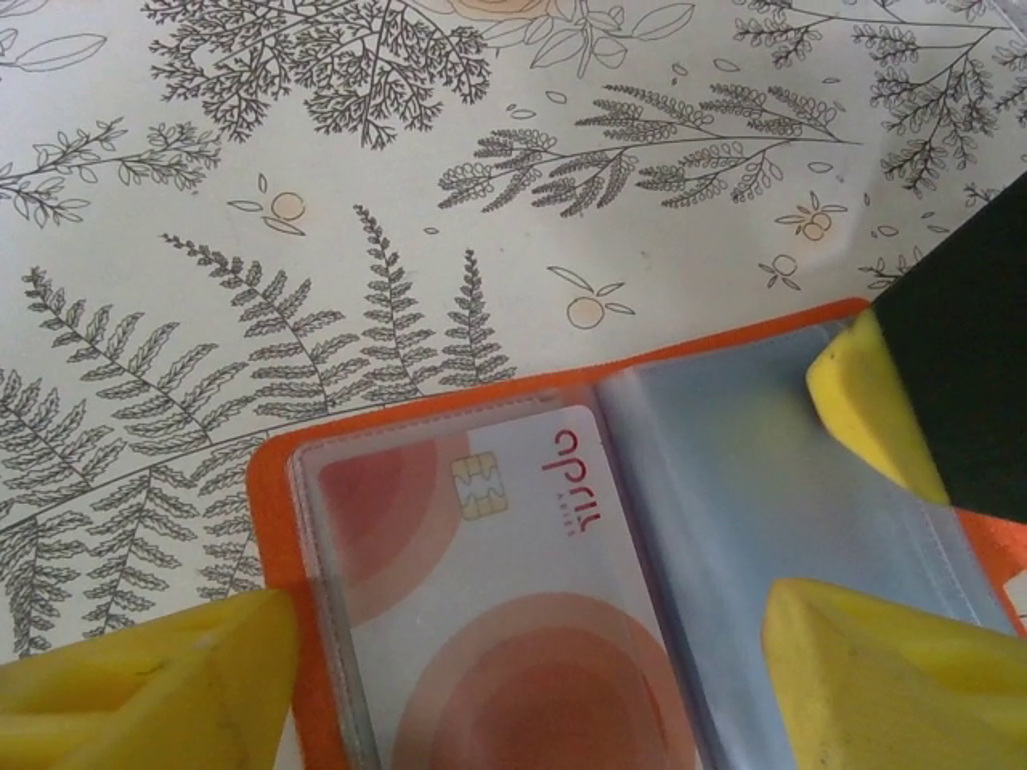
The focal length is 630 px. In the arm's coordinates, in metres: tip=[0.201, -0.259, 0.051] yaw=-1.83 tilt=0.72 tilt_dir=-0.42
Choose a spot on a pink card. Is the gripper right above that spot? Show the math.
Pink card: at (482, 594)
Spot straight below the gripper: (513, 603)
Gap right in the image ≈ -0.006 m
Gap up in the image ≈ 0.002 m
Image right, in the arm's axes = (cos(yaw), sin(yaw)) = (cos(-1.83), sin(-1.83)) = (-0.256, -0.967)
Image up, in the arm's axes = (-sin(yaw), cos(yaw)) = (0.967, -0.256)
Move = gap right × image right + gap up × image up = -0.006 × (-0.256, -0.967) + 0.002 × (0.967, -0.256) = (0.003, 0.005) m
New position = tip + move = (0.201, -0.259) + (0.003, 0.005) = (0.204, -0.254) m
Distance to move = √(0.003² + 0.005²) = 0.006 m
Lined up (within 0.02 m)? 0.006 < 0.02, so yes
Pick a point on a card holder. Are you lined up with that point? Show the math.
Card holder: at (722, 482)
Spot straight below the gripper: (513, 603)
Gap right in the image ≈ 0.044 m
Gap up in the image ≈ 0.023 m
Image right, in the arm's axes = (cos(yaw), sin(yaw)) = (cos(-1.83), sin(-1.83)) = (-0.256, -0.967)
Image up, in the arm's axes = (-sin(yaw), cos(yaw)) = (0.967, -0.256)
Move = gap right × image right + gap up × image up = 0.044 × (-0.256, -0.967) + 0.023 × (0.967, -0.256) = (0.011, -0.048) m
New position = tip + move = (0.201, -0.259) + (0.011, -0.048) = (0.212, -0.307) m
Distance to move = √(0.011² + (-0.048)²) = 0.049 m
Lined up (within 0.02 m)? 0.049 ≥ 0.02, so no
